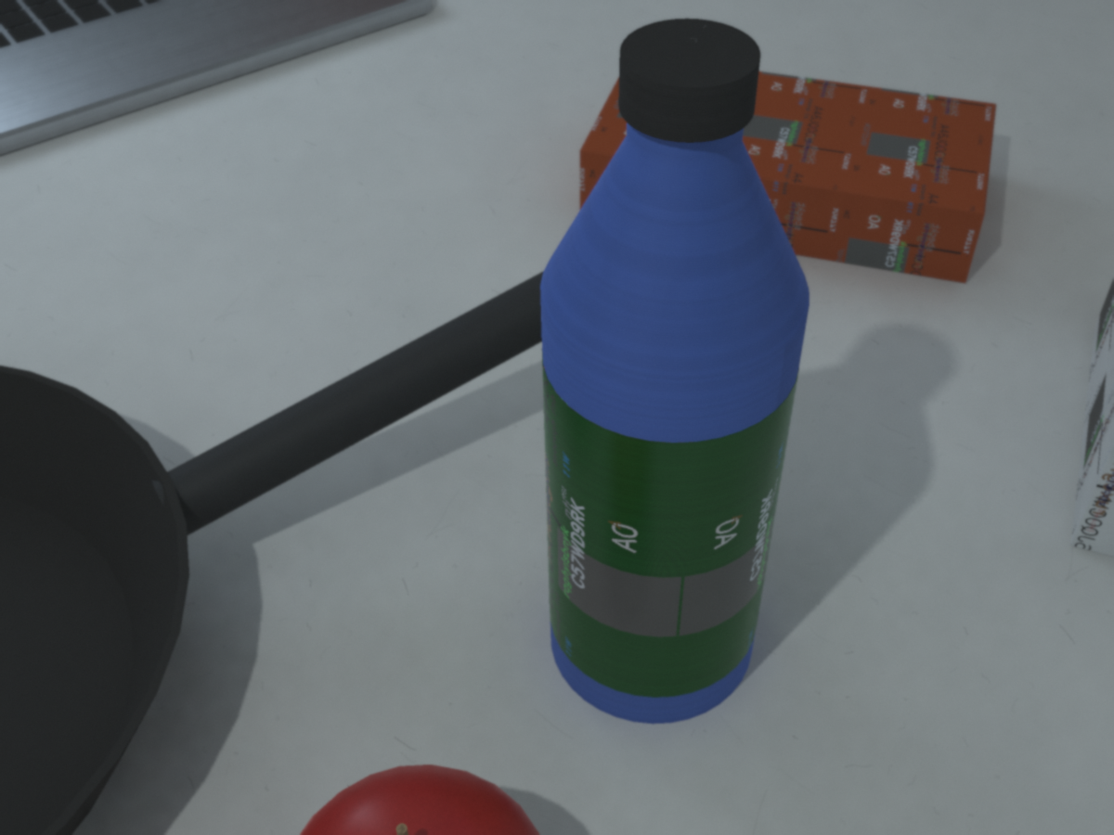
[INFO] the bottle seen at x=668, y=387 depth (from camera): 11.4 inches
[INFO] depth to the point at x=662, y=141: 10.6 inches
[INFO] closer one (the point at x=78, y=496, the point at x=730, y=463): The point at x=730, y=463
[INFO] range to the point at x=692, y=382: 11.4 inches
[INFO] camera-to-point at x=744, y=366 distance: 11.4 inches
